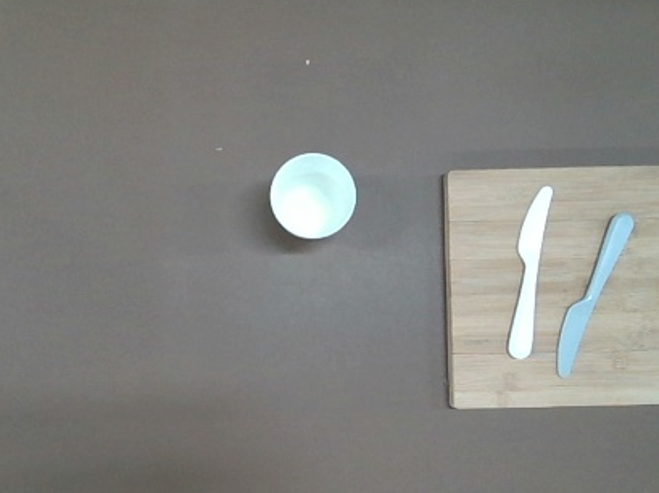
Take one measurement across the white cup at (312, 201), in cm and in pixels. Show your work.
Actual size ≈ 8.3 cm
Edge pixels: (312, 153), (312, 239)
Size in the image = 239 − 153 = 86 px
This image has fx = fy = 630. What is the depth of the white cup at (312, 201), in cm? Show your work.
Distance = focal length × actual size ÷ size in the image = 630 × 8.3 ÷ 86 = 60.8 cm
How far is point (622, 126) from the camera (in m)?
0.633
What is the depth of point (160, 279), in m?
0.639
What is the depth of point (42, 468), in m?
0.640
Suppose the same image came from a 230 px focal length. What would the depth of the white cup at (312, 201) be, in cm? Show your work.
Distance = focal length × actual size ÷ size in the image = 230 × 8.3 ÷ 86 = 22.2 cm
